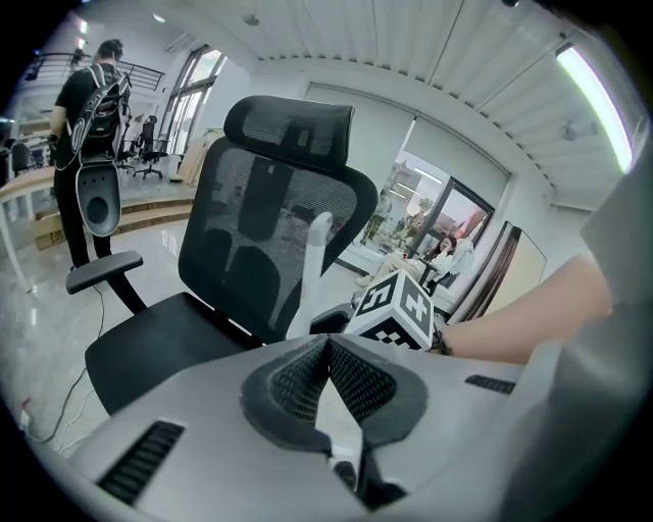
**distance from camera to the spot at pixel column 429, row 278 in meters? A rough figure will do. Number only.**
1.7

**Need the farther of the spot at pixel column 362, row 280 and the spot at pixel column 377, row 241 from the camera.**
spot at pixel column 377, row 241

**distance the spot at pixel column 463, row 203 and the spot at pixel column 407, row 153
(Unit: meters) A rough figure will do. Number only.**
1.2

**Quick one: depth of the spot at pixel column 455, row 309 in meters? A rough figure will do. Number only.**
2.1

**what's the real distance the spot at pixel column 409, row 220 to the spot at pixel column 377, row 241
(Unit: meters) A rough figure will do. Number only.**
0.6

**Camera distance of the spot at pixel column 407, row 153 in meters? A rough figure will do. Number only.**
1.8

